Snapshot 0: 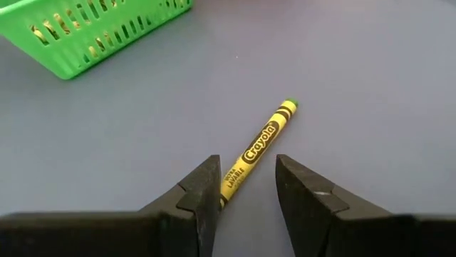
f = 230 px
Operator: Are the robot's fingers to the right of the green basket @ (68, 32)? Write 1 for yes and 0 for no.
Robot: 1
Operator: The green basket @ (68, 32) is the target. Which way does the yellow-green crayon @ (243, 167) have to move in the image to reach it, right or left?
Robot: left
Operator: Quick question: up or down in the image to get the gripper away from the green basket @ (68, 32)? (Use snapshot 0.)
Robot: down
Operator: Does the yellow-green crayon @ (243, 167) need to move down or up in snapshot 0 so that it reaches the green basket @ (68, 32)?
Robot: up
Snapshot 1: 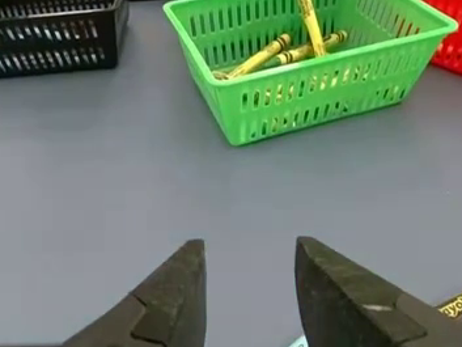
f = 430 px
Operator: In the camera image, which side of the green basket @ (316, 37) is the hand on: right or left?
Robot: left
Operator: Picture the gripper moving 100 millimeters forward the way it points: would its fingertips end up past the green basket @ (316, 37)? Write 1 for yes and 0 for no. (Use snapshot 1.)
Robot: 0
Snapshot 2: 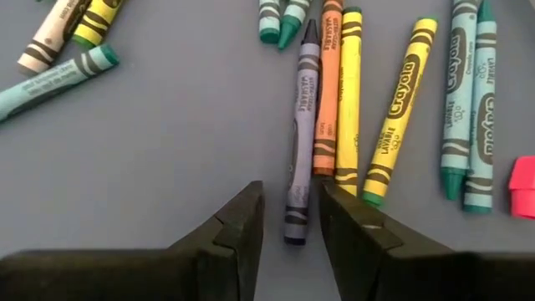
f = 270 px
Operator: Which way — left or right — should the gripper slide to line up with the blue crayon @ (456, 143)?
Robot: right
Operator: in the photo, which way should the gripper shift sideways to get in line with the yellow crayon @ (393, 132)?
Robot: right
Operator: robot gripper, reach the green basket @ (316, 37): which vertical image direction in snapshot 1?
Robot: up
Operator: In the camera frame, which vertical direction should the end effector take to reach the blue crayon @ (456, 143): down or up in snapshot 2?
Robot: up
